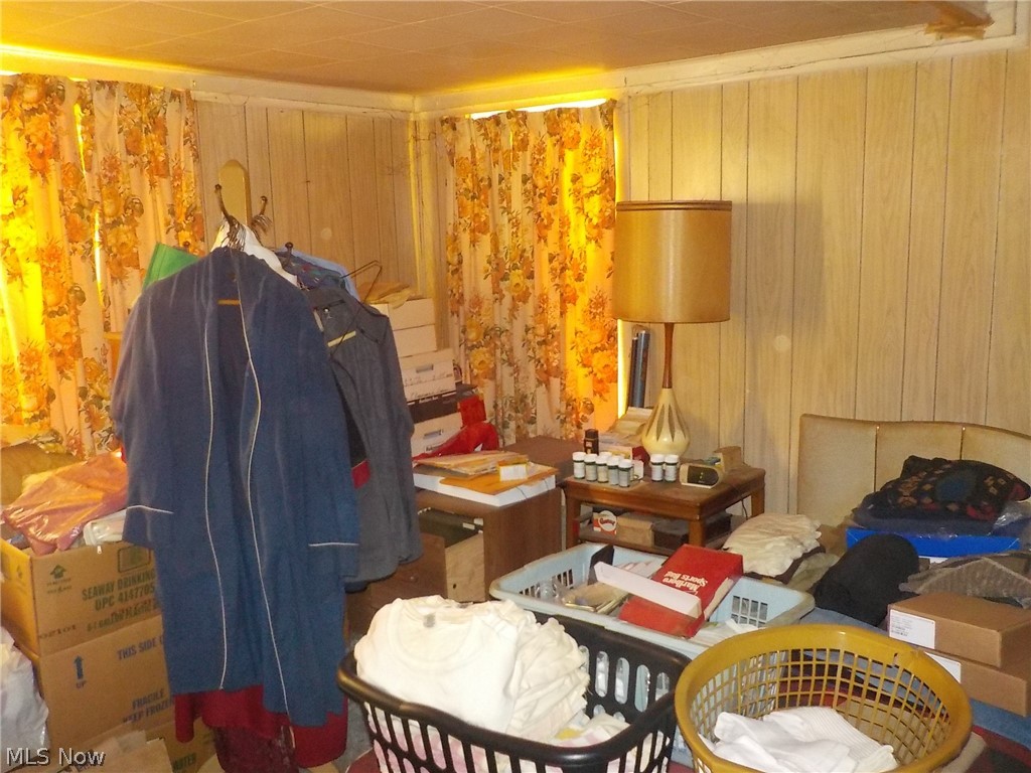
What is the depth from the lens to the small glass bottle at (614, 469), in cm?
315.2
